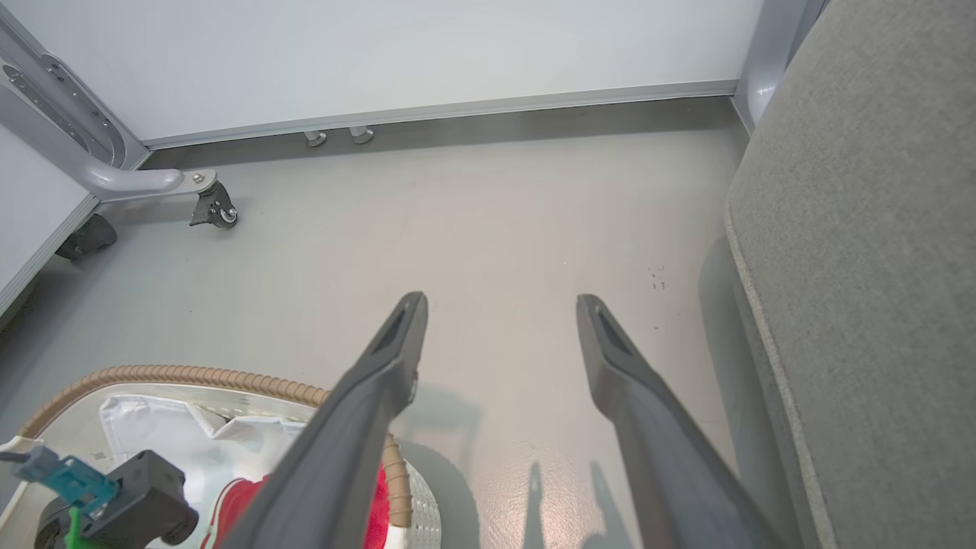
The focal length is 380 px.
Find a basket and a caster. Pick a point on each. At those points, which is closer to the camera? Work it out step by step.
Basket: at (232, 393), depth ≈ 25.2 cm
Caster: at (215, 212), depth ≈ 53.4 cm
Comparison: 25.2 < 53.4
Closer: basket
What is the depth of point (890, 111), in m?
0.139
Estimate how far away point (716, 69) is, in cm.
44.1
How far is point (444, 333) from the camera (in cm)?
40.1
